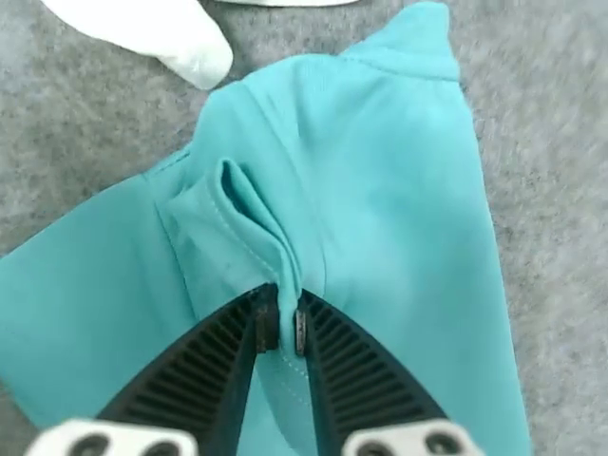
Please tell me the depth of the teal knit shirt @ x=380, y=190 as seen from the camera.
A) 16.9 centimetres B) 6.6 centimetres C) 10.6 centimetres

A

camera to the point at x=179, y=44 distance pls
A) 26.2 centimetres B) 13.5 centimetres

B

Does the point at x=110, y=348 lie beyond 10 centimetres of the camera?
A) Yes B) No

A

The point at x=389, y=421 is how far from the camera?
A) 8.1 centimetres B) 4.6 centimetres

A

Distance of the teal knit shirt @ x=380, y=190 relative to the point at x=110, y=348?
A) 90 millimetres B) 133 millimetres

B

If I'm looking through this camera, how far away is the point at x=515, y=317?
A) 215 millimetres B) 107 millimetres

A

